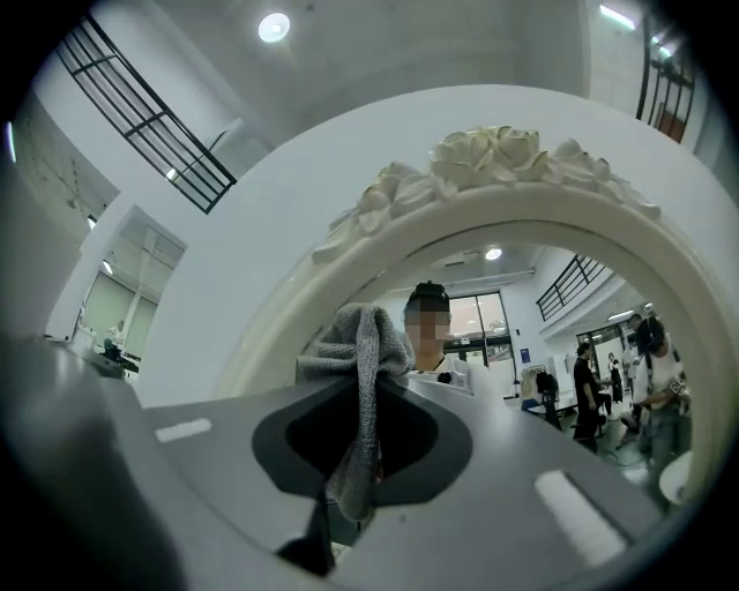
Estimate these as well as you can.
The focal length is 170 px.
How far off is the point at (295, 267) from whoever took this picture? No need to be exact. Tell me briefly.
14 centimetres, roughly.
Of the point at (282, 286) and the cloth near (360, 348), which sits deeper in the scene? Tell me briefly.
It would be the point at (282, 286).
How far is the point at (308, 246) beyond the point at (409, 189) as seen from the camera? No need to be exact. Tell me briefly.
3 centimetres behind.
